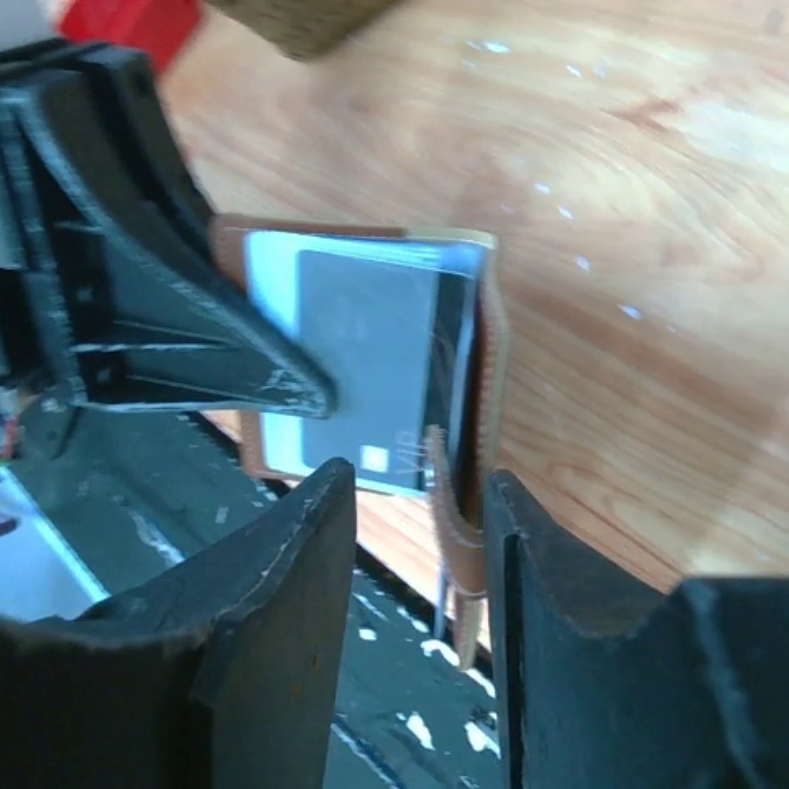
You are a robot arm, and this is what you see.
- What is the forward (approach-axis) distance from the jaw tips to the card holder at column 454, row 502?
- The card holder at column 454, row 502 is 3.0 centimetres ahead.
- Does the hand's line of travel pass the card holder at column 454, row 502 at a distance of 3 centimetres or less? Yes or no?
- No
